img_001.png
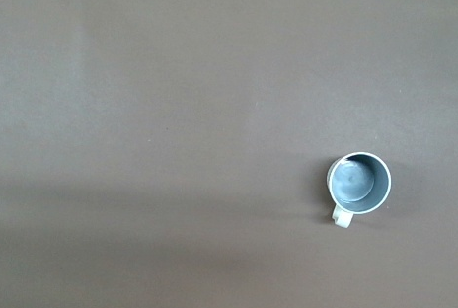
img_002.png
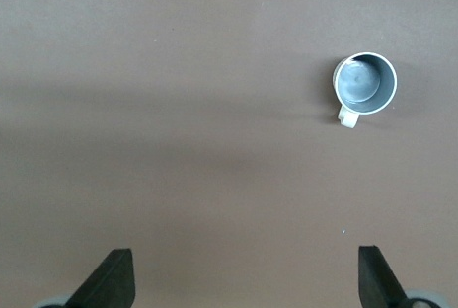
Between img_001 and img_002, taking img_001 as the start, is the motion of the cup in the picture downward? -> No.
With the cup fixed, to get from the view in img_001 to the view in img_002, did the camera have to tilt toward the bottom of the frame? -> Yes.
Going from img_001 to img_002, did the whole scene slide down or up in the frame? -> Up.
